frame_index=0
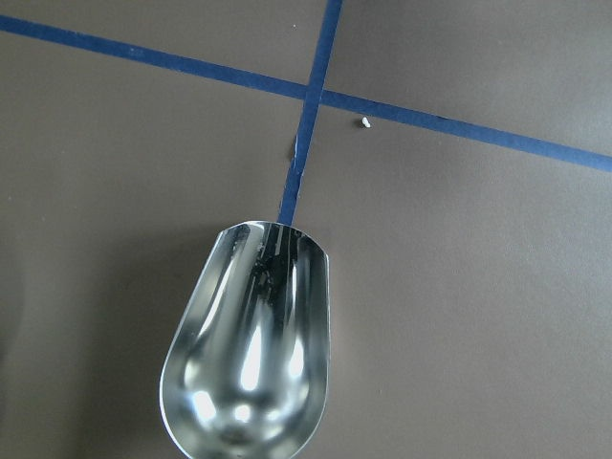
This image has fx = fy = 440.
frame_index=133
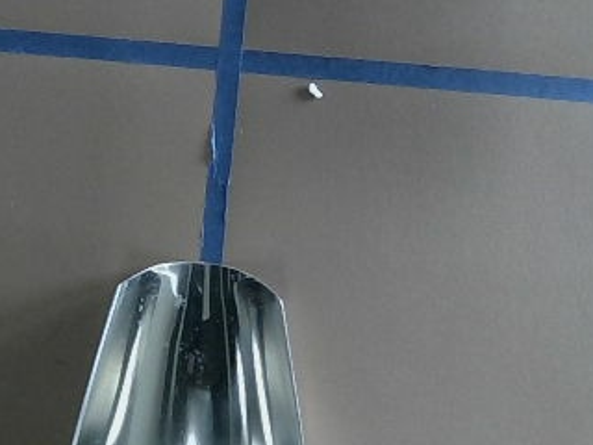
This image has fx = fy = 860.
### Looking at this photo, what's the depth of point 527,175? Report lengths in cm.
38.5 centimeters

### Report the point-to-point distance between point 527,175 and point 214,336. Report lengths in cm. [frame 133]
15.4 centimeters

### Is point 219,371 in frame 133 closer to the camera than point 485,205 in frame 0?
No

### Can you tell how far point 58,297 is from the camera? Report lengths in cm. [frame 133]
36.8 centimeters

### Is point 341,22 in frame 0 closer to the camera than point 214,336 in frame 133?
Yes

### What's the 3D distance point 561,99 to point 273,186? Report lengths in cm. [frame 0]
20.5 centimeters

